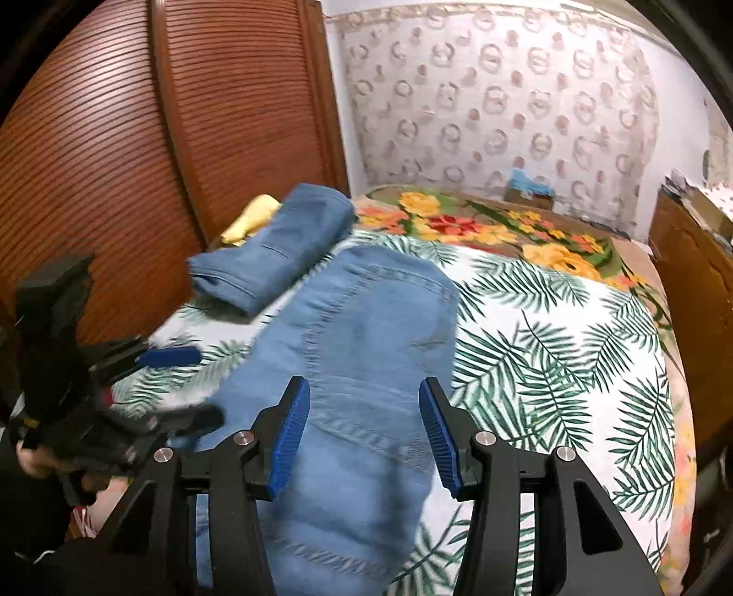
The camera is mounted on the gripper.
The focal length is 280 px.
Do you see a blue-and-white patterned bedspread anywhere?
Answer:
no
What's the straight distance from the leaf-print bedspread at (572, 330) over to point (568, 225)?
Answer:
approximately 1.086 meters
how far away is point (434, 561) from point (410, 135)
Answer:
approximately 2.215 meters
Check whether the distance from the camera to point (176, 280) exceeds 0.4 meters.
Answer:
yes
